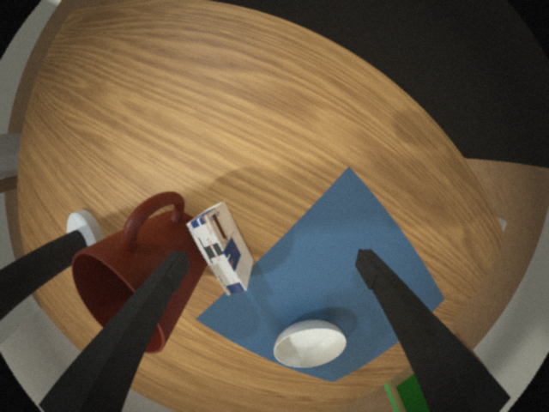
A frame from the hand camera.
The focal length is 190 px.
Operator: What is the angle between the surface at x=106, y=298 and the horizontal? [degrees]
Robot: 89 deg.
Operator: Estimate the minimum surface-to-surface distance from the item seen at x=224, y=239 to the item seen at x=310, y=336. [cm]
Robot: 8.9 cm.
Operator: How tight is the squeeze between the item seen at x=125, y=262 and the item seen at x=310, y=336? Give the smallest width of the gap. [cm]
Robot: 11.2 cm.
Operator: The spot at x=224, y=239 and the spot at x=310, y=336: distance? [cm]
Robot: 18.5 cm.
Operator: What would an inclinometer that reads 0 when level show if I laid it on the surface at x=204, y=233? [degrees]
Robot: 0 deg.
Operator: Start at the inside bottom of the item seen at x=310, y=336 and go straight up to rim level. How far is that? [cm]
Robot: 2.7 cm.
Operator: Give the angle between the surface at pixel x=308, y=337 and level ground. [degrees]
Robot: 0 deg.
